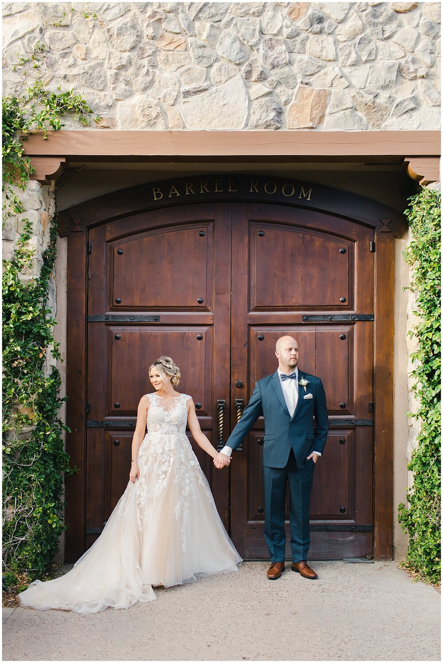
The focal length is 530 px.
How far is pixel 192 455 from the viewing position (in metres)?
4.09

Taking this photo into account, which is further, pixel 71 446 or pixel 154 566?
pixel 71 446

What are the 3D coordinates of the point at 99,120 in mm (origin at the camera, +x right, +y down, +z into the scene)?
(-910, -1578, 3930)

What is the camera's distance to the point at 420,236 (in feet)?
13.3

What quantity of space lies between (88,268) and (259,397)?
184cm

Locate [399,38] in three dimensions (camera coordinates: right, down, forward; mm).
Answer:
(1349, -2212, 3973)

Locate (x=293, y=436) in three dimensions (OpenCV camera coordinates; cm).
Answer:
(55, 79, 399)

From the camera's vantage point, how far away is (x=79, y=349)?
450cm

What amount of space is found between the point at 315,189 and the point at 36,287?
2468mm

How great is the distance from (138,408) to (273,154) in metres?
2.23

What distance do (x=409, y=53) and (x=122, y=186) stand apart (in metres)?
2.51

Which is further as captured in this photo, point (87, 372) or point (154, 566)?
point (87, 372)

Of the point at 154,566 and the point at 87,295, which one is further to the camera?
the point at 87,295

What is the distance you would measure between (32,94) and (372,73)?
8.38ft

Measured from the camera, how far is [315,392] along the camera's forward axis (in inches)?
162

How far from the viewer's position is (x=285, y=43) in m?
3.96

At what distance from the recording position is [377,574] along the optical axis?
164 inches

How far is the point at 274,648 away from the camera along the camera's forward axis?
3.08 m

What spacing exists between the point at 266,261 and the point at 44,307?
1.88 m

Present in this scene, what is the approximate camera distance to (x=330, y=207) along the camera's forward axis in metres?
4.56

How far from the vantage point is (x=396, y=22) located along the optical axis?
397 cm
